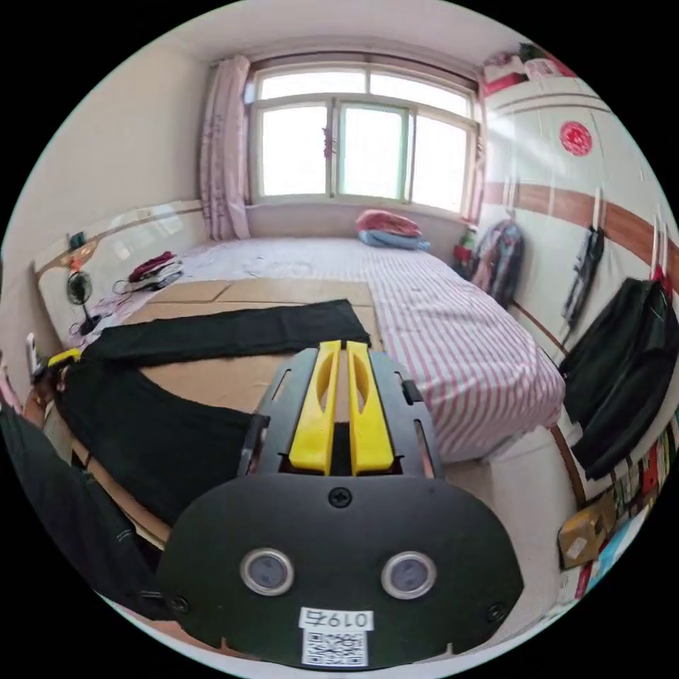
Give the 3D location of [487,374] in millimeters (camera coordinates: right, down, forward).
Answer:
(425, 92, 481)

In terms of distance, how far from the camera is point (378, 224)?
5.590 feet

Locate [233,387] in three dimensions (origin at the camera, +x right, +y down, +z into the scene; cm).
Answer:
(-23.8, 9.7, 38.9)

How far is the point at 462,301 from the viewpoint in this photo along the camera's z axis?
860mm

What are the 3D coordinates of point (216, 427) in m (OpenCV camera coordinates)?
(-0.228, 0.154, 0.298)

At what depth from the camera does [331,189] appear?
2.063 metres

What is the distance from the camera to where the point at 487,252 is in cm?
140.8

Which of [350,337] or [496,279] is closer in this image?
[350,337]

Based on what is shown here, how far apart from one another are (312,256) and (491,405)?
4.558ft

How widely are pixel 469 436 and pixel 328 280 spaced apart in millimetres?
858

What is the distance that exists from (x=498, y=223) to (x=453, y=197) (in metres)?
1.157

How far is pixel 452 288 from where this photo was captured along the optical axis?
99.1cm

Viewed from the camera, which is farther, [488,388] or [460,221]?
[460,221]

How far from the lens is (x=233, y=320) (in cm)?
59.7

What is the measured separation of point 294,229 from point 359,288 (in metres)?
1.815

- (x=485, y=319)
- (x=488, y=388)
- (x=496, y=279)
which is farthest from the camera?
(x=496, y=279)

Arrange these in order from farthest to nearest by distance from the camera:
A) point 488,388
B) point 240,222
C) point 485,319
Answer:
point 240,222 > point 485,319 > point 488,388

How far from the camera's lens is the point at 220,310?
2.199 feet

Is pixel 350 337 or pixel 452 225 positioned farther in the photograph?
pixel 452 225

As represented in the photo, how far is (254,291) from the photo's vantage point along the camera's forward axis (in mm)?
814

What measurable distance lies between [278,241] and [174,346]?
1.765m

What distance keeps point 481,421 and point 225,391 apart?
65.9cm

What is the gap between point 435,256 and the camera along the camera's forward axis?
7.466 feet
